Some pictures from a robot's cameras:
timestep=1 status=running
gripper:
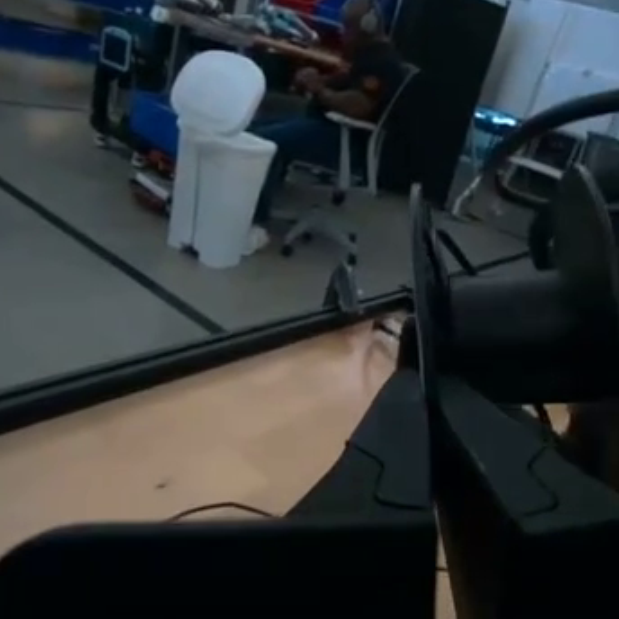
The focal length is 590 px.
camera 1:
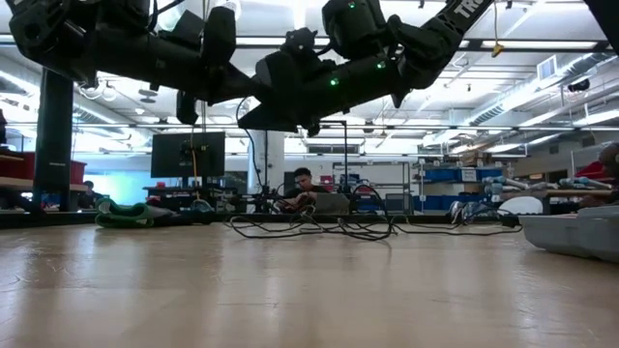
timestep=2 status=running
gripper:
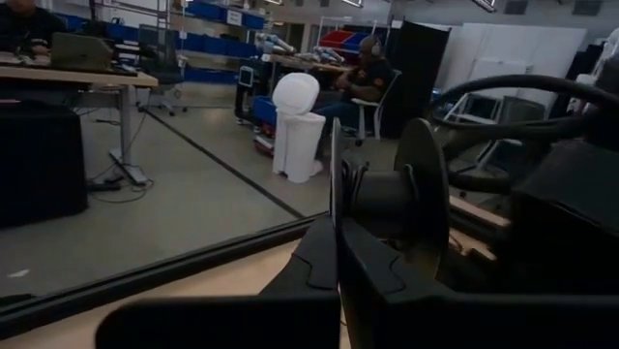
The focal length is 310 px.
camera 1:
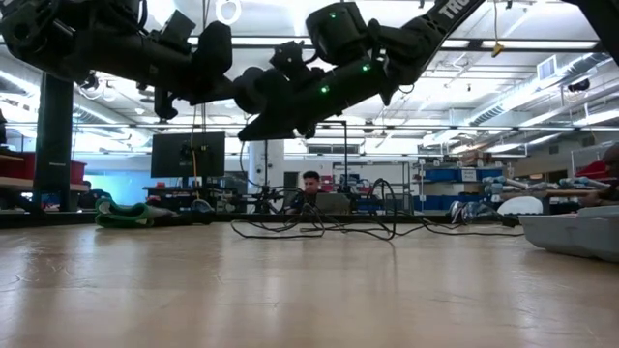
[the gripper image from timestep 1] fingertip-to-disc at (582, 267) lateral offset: right 0.04 m
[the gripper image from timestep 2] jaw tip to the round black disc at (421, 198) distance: 0.04 m
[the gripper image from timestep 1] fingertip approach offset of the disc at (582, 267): 0.03 m
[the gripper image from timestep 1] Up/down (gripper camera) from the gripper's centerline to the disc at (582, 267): up
